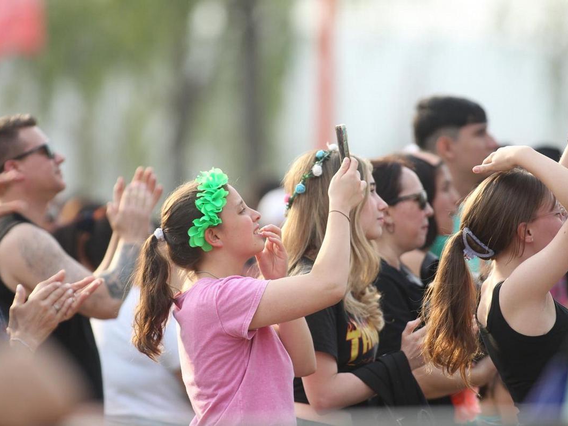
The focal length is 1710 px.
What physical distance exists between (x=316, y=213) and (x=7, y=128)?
241cm

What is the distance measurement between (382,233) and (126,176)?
36700mm

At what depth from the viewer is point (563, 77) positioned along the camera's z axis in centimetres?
3300

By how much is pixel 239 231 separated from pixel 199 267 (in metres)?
0.23

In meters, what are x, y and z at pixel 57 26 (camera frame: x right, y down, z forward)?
(-5.50, -4.52, 41.54)

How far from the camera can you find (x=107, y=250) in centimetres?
1131

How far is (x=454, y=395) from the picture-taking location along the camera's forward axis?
392 inches

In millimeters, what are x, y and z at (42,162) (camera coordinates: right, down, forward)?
(-1295, -274, 9197)

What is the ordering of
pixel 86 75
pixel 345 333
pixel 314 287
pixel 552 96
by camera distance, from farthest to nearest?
pixel 86 75 → pixel 552 96 → pixel 345 333 → pixel 314 287

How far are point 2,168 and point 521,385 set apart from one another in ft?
12.4

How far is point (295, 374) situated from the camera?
6719mm

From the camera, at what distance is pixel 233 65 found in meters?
43.7

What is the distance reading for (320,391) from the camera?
6.99 metres

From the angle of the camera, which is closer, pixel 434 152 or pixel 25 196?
pixel 25 196

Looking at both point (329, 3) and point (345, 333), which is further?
point (329, 3)

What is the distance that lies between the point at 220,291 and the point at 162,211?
821 millimetres

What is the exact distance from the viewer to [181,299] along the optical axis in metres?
6.42

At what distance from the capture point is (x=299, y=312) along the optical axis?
19.5ft

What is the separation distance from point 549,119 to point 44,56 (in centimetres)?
1481

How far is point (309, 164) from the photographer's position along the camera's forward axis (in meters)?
7.70

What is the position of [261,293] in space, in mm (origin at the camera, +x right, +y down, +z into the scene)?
(-77, 281, 5949)

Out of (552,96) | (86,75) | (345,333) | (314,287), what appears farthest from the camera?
(86,75)

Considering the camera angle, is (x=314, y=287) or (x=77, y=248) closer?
(x=314, y=287)
